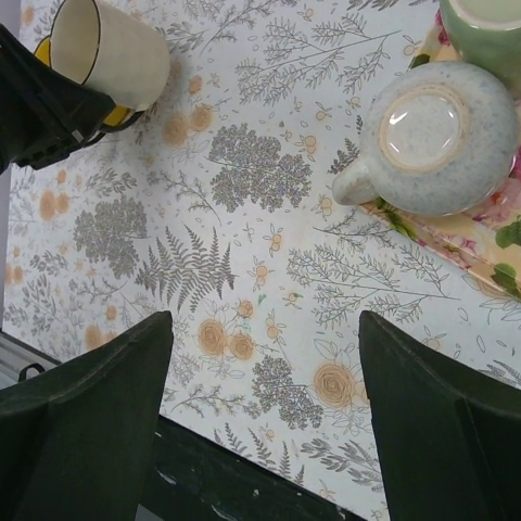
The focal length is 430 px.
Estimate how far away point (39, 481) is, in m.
0.064
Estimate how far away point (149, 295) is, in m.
0.517
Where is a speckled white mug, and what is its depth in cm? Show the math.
Location: (440, 130)
Edge pixels: (364, 128), (517, 148)
Apparent size = √((517 − 364)² + (148 − 128)²) = 154 px
Actual size ≈ 8.9 cm
Depth = focal length × actual size ÷ apparent size = 430 × 8.9 ÷ 154 = 24.9 cm
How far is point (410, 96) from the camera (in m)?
0.252
